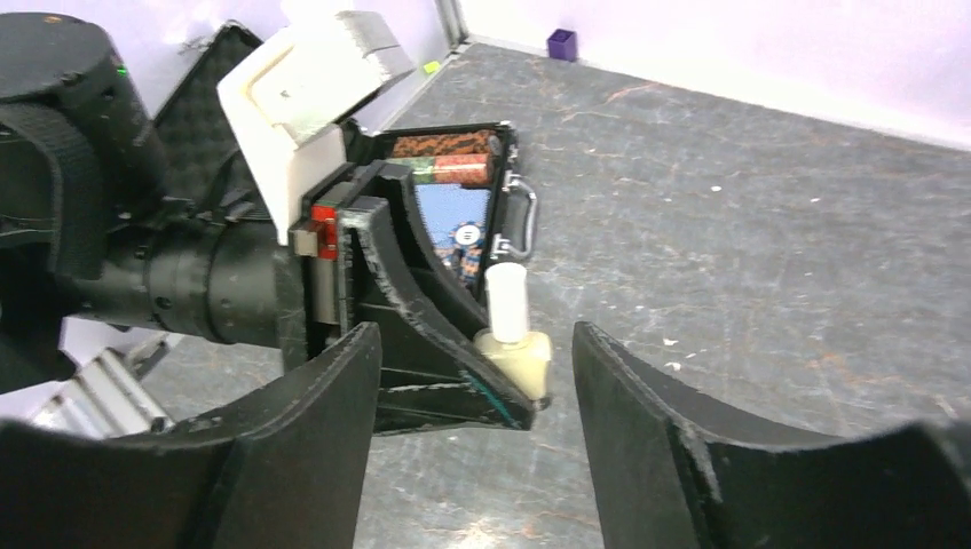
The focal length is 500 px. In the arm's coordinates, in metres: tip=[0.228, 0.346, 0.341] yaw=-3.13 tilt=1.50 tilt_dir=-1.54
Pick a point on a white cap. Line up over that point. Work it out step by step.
White cap: pixel (507, 273)
Spot straight below the gripper: (519, 417)
Offset right in the image ≈ 0.004 m
Offset up in the image ≈ 0.043 m
Image right, in the arm's axes = (cos(yaw), sin(yaw)) = (cos(-3.13), sin(-3.13)) = (-1.000, -0.012)
Image up, in the arm's axes = (-sin(yaw), cos(yaw)) = (0.012, -1.000)
Move = offset right × image right + offset up × image up = 0.004 × (-1.000, -0.012) + 0.043 × (0.012, -1.000) = (-0.003, -0.043) m
New position = tip + move = (0.228, 0.346) + (-0.003, -0.043) = (0.225, 0.303) m
Length of the move = √((-0.003)² + (-0.043)²) = 0.043 m
Lined up before the move (within 0.02 m)? 0.043 ≥ 0.02, so no
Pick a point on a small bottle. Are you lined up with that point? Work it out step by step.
Small bottle: pixel (516, 348)
Spot straight below the gripper: (519, 417)
Offset right in the image ≈ 0.003 m
Offset up in the image ≈ 0.024 m
Image right, in the arm's axes = (cos(yaw), sin(yaw)) = (cos(-3.13), sin(-3.13)) = (-1.000, -0.012)
Image up, in the arm's axes = (-sin(yaw), cos(yaw)) = (0.012, -1.000)
Move = offset right × image right + offset up × image up = 0.003 × (-1.000, -0.012) + 0.024 × (0.012, -1.000) = (-0.003, -0.024) m
New position = tip + move = (0.228, 0.346) + (-0.003, -0.024) = (0.225, 0.322) m
Length of the move = √((-0.003)² + (-0.024)²) = 0.024 m
Lined up (within 0.02 m)? 0.024 ≥ 0.02, so no
